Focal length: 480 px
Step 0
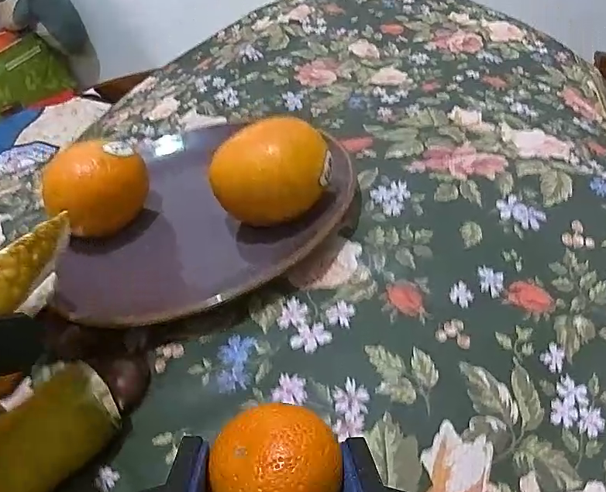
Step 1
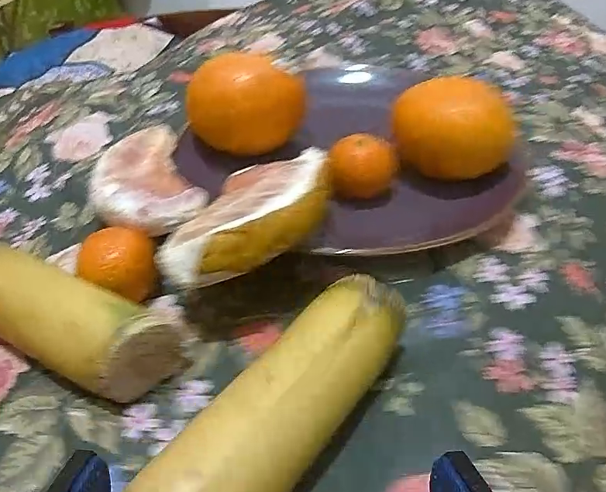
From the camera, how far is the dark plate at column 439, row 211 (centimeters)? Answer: 22.4 centimetres
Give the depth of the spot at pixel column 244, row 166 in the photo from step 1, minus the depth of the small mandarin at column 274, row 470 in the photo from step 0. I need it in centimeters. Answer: 16.8 centimetres
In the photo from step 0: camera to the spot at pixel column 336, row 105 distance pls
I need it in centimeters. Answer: 40.2 centimetres
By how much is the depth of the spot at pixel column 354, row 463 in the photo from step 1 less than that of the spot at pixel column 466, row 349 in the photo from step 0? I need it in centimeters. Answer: 4.5 centimetres
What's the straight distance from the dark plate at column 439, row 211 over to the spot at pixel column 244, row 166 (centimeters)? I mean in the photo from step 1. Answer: 10.6 centimetres
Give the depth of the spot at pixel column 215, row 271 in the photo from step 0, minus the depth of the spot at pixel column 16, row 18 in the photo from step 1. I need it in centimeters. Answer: -99.0 centimetres
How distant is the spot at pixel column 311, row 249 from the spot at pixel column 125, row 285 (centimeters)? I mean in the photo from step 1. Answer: 7.5 centimetres
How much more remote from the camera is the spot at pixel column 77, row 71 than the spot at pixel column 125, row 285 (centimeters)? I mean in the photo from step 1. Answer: 67.7 centimetres
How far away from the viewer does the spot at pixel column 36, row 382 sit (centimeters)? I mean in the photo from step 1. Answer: 15.6 centimetres
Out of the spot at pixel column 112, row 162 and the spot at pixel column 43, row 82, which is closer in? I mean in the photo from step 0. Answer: the spot at pixel column 112, row 162
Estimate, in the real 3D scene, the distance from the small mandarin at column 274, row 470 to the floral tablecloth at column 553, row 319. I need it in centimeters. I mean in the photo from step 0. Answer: 15.8 centimetres
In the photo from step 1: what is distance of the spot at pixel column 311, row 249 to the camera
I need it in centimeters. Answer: 19.0 centimetres
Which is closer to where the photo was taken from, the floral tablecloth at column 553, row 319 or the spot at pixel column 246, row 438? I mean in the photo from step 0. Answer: the spot at pixel column 246, row 438
